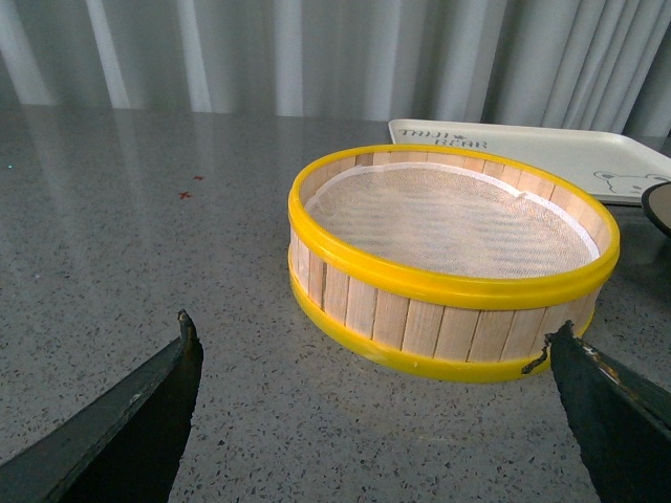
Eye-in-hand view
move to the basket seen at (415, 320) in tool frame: Right 0.033 meters, down 0.068 meters, forward 0.096 meters
